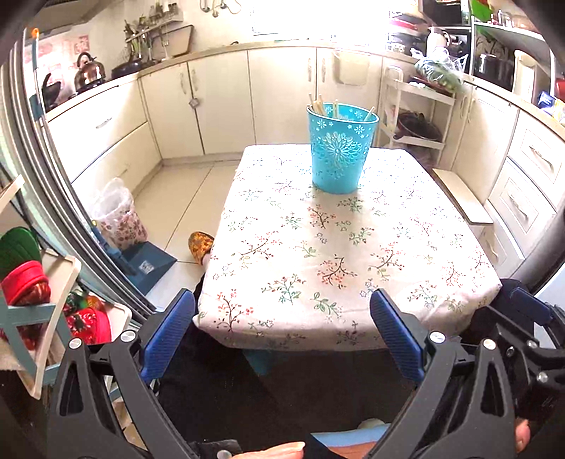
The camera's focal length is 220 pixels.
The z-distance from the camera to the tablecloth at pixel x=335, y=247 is 0.330 meters.
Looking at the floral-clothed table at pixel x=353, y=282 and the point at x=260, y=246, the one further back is the point at x=260, y=246.
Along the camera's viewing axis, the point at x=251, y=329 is 0.240 meters out.
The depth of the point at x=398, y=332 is 0.076 meters.
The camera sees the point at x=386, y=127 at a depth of 1.003 meters.
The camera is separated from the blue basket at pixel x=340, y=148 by 0.350 meters.
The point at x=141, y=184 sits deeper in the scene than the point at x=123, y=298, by 0.699 meters.
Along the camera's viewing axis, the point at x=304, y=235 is 0.350 meters out.
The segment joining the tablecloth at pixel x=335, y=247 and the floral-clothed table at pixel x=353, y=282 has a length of 0.067 meters.
